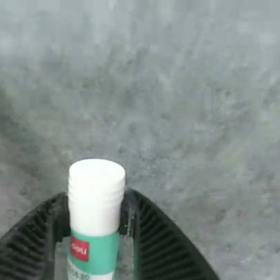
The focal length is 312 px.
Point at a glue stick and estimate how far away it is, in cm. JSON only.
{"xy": [96, 180], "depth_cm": 11.5}
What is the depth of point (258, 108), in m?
0.121
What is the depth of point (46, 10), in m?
0.114
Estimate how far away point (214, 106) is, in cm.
12.2
